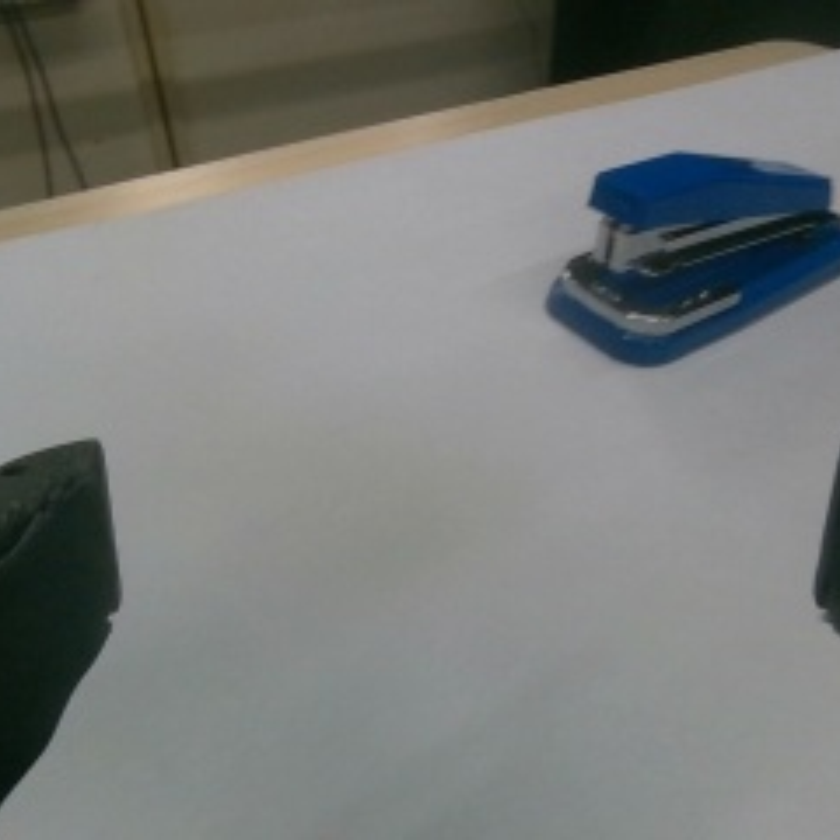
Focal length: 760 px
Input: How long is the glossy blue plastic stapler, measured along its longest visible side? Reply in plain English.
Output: The object referred to as the glossy blue plastic stapler is roughly 0.12 m long.
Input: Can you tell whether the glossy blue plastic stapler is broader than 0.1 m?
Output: No.
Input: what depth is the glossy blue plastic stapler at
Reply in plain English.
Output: The distance from the camera to the glossy blue plastic stapler is 0.28 m.
